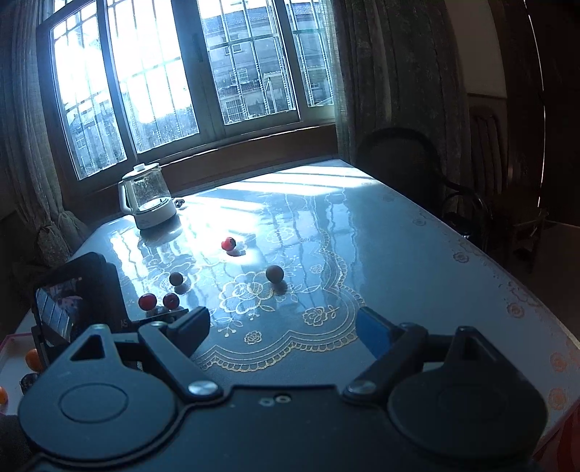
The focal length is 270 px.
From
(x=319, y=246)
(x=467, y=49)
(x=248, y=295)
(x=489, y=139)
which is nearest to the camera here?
(x=248, y=295)

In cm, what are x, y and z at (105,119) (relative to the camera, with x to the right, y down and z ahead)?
(-95.9, -68.3, 108.4)

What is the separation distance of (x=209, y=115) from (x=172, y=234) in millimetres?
862

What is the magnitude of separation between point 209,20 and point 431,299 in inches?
60.20

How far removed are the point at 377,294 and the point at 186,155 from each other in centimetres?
121.4

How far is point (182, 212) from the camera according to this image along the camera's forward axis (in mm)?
726

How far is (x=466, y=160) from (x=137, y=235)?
1.57 m

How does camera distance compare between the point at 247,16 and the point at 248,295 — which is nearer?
the point at 248,295

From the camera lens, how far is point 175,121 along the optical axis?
1205mm

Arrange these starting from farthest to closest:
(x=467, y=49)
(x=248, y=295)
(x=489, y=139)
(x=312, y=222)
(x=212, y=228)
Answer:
(x=489, y=139), (x=467, y=49), (x=212, y=228), (x=312, y=222), (x=248, y=295)

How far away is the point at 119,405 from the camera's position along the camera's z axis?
0.04 metres

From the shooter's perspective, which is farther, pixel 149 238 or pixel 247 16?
pixel 247 16

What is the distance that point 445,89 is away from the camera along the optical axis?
0.96m

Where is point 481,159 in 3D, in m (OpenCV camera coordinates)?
(1.161, -0.520, 1.220)

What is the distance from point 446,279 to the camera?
30.1 centimetres

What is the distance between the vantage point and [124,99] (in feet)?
3.51

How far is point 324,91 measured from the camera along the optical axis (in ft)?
3.95

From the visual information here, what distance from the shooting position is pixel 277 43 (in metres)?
1.09

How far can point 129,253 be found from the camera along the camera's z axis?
1.868ft

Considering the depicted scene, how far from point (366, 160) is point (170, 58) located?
1138 mm

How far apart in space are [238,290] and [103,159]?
1342mm

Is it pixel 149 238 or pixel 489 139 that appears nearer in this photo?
pixel 149 238

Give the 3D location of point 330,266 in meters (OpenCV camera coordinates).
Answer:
(0.064, 0.027, 0.382)
